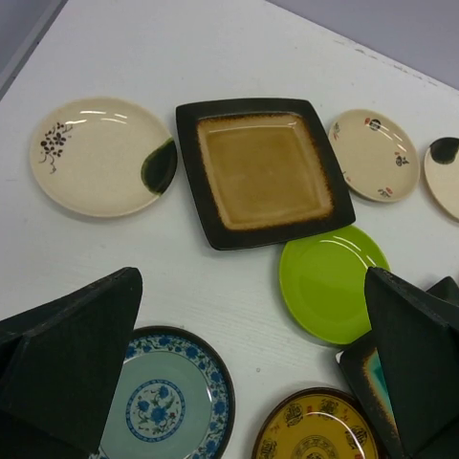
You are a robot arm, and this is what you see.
> In this wrist-cam shot, is the cream plate located at (103, 155) right of the fingers? (Y/N)
N.
> Tell me whether the jaws would still fall short of the dark-rimmed square plate located at (267, 182) once pushed 50 centimetres along their axis. (Y/N)
N.
> Give me the range from the camera to the blue plate located at (171, 411). Tell me briefly.
34.9 centimetres.
> how far ahead of the gripper tips is the cream plate located at (103, 155) along its axis
Tell me briefly.
The cream plate located at (103, 155): 24.8 centimetres.
> Is the blue plate located at (171, 411) leftwards compared to the claw? (Y/N)
Y.
